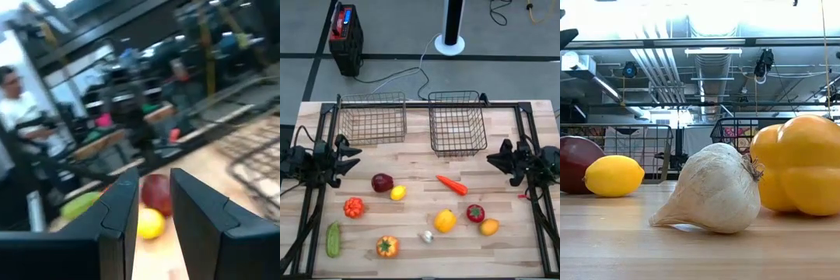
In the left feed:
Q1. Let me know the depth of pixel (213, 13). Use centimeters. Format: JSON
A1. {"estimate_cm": 426.4}

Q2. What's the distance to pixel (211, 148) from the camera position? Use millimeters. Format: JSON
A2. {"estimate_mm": 706}

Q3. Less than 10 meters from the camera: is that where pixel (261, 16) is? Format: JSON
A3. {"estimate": true}

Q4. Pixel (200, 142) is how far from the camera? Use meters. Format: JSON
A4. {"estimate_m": 0.761}

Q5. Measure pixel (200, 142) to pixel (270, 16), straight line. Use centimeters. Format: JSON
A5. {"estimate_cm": 488.1}

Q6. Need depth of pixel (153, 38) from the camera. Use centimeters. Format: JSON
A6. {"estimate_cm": 400.6}

